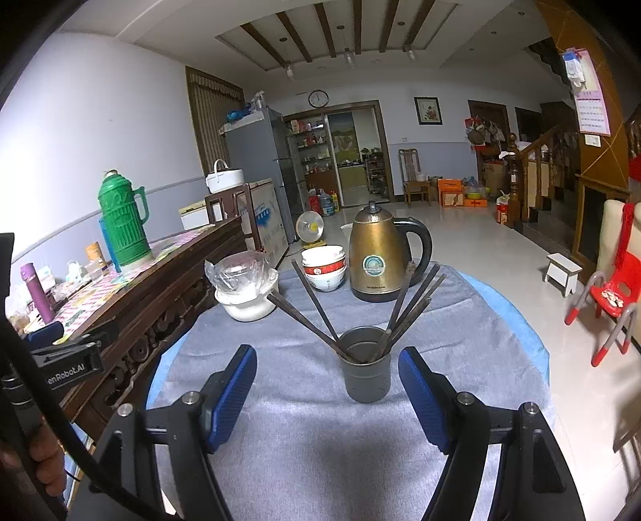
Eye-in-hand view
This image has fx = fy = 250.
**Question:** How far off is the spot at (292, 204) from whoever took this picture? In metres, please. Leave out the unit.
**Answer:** 3.13

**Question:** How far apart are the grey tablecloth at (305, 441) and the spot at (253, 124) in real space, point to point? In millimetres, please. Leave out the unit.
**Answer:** 3176

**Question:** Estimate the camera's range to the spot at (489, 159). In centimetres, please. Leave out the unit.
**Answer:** 368

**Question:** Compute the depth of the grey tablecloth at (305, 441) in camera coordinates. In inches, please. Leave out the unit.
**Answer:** 12

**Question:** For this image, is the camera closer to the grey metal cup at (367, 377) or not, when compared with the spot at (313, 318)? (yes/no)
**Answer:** yes

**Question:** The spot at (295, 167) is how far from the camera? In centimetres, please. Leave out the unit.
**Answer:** 344

